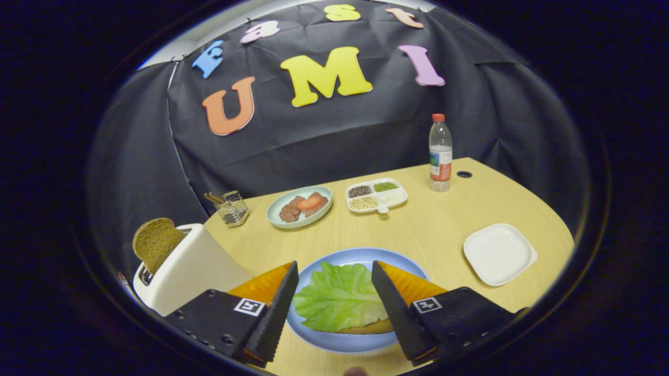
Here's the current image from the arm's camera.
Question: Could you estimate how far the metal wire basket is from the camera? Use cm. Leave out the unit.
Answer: 47.2

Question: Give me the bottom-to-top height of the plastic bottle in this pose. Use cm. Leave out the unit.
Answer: 22.9

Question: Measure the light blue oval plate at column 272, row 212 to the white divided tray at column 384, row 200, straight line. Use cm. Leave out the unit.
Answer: 33.6

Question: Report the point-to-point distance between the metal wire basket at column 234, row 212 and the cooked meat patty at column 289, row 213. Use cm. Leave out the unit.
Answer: 20.0

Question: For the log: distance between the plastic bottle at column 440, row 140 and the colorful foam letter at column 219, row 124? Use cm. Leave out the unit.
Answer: 94.5

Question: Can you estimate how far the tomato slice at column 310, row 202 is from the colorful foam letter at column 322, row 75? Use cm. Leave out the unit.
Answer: 62.6

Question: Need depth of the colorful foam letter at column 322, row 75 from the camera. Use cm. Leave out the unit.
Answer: 56.3

